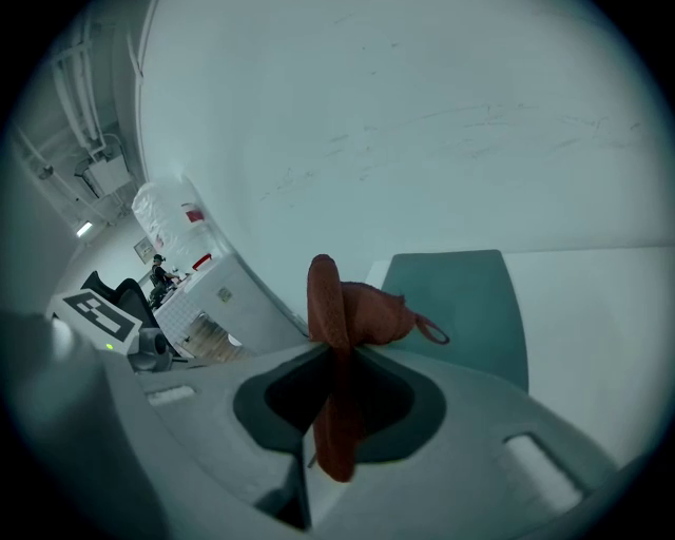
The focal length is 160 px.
Relative to the cloth @ column 348, row 311, how far back does pixel column 266, row 294 sit? Roughly is fine.
Depth difference is 74 centimetres.

Relative to the notebook @ column 464, row 307, how far back does pixel column 306, row 154 sit? Roughly is fine.
Depth difference is 10 centimetres.

Relative to pixel column 252, row 203, how far back does pixel column 237, row 237 sit? Roughly is fine.
Depth difference is 21 centimetres.

Relative to pixel column 314, row 309, how far back does pixel column 267, row 285 sit? Roughly is fine.
Depth difference is 67 centimetres.

what is distance of pixel column 248, row 255 to the camera
Roughly is fine.
Pixel column 248, row 255 sits about 67 centimetres away.

What is the distance between the cloth @ column 348, row 311 and pixel column 248, row 255, measured point to point? Roughly is fine.
Estimated: 70 centimetres.

Please estimate how far the notebook @ column 464, row 307 lies from pixel column 237, row 237. Roughly is fine.
My estimate is 75 centimetres.

